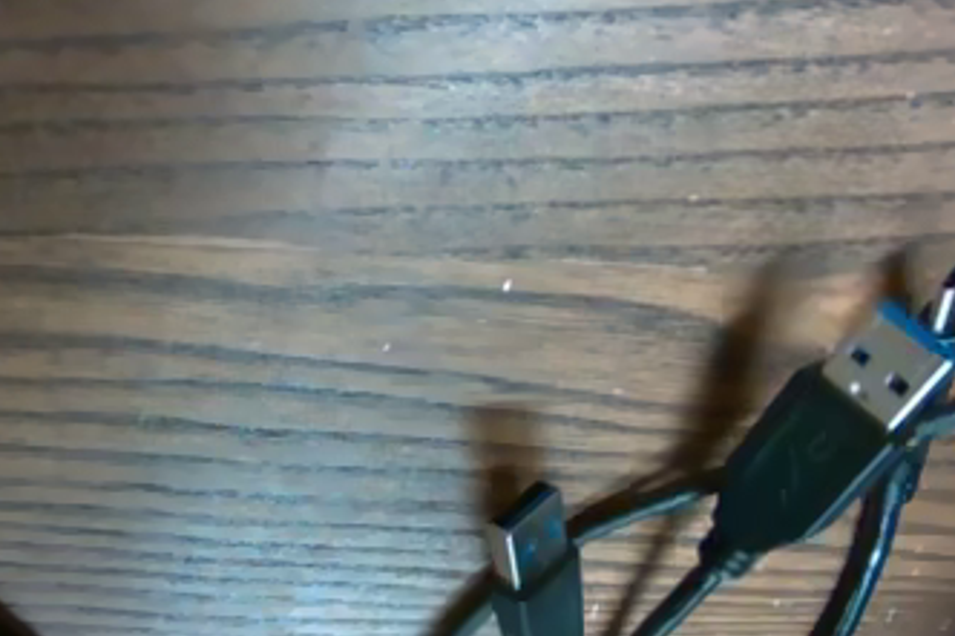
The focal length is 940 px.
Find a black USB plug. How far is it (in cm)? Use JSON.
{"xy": [530, 539], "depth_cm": 14.9}
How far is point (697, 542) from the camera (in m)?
0.161
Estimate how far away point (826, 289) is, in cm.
14.2
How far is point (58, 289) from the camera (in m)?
0.128
